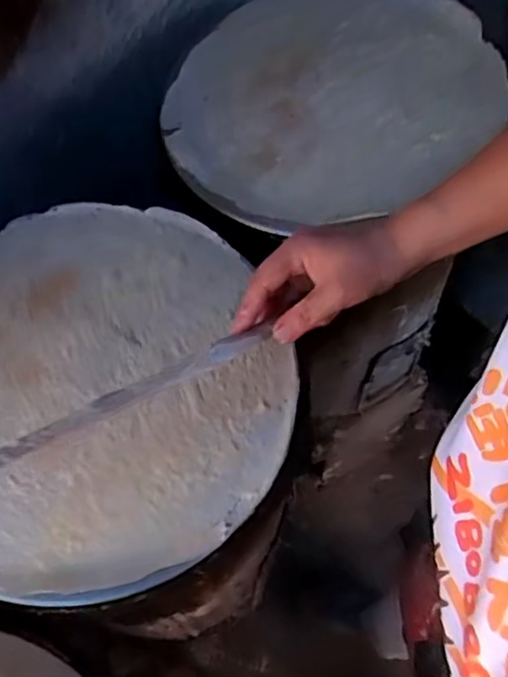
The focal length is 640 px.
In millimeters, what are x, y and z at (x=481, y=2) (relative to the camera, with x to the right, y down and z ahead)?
(373, -551, 1119)

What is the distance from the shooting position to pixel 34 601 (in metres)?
0.472

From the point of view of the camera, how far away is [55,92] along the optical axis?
0.806m

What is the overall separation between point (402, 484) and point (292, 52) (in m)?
0.942

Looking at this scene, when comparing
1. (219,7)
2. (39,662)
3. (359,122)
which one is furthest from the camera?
(219,7)

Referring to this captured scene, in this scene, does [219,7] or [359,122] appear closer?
[359,122]

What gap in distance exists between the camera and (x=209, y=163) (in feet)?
2.294

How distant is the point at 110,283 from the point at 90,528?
8.98 inches

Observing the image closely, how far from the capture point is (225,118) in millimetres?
725

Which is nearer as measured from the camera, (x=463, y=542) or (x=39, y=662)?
(x=463, y=542)

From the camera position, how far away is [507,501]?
319 millimetres

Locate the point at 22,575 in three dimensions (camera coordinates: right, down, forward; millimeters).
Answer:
(-179, 183, 480)

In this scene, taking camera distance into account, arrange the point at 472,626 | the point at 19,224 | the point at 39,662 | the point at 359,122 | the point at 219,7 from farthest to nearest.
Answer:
the point at 219,7 > the point at 359,122 > the point at 19,224 > the point at 39,662 > the point at 472,626

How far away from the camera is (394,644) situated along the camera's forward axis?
1.136 metres

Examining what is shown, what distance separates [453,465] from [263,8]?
671mm

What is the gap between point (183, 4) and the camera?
0.891m

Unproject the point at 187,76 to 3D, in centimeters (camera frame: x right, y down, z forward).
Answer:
(-7.6, -29.6, 75.2)

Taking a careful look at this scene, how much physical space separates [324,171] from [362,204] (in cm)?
5.5

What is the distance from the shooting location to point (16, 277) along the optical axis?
606 millimetres

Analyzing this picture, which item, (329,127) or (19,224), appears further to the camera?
(329,127)

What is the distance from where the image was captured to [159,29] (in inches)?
34.91

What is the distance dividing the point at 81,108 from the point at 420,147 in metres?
0.438

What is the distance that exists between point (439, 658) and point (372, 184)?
1.485 feet
